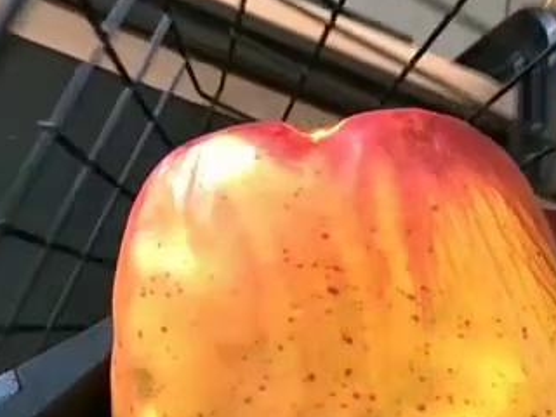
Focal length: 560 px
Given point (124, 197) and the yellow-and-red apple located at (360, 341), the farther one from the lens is point (124, 197).
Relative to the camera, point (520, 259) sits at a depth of 68 mm.
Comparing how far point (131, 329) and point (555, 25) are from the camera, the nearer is point (131, 329).
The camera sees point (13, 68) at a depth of 248 mm.
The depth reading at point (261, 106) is 252 mm.
